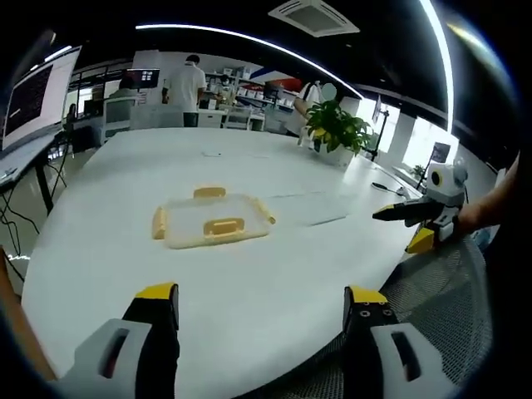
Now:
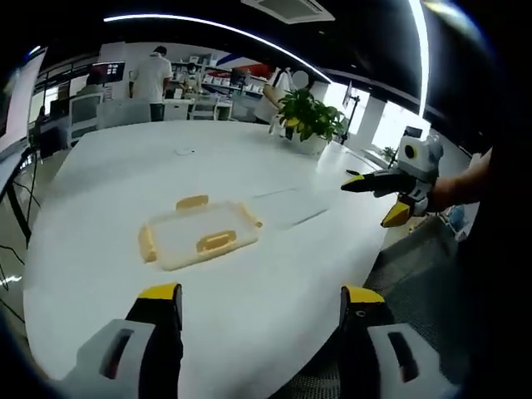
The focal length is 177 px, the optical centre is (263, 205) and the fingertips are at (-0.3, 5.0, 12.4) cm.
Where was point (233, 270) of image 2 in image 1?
[238, 258]
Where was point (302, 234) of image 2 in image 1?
[318, 235]
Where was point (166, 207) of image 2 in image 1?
[185, 195]
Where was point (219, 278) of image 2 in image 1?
[222, 263]
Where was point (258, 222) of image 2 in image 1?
[270, 217]
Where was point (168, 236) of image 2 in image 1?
[181, 220]
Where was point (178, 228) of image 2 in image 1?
[192, 214]
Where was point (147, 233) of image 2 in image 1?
[161, 212]
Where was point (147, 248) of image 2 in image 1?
[157, 227]
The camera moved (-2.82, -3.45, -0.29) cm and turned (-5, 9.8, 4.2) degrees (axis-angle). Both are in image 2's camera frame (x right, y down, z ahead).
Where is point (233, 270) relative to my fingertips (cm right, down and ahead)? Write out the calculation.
Same point in image 1: (238, 258)
Lens distortion: too large to triangulate
Depth ≈ 23.0 cm
Right of the camera ≈ -4.1 cm
Down from the camera ≈ 8.9 cm
From the fingertips = (right, down, depth) - fingertips = (-4.1, 8.9, 23.0) - (-0.3, 5.0, 12.4) = (-3.8, 3.9, 10.6) cm
Between the fingers? no
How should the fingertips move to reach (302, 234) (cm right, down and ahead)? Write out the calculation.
Same point in image 1: (318, 235)
Lens distortion: small
With the camera's turn undone = (318, 235) rotated by (5, -9.8, -4.2) degrees = (287, 216)
Disparity in y = 216 - 234 = -18 px
Pixels from centre = 216 - 205 = 11 px
Depth = (focal length × move down - pixels from centre × move ahead) / disparity = (177 × (-3.45) - 11 × (-0.29)) / (-18) = (-610.65 - (-3.19)) / (-18) = -607.46 / (-18) = 33.7 cm
Right of the camera ≈ 7.8 cm
Down from the camera ≈ 5.7 cm
From the fingertips = (right, down, depth) - fingertips = (7.8, 5.7, 33.7) - (-0.3, 5.0, 12.4) = (8.1, 0.7, 21.3) cm
Between the fingers? no
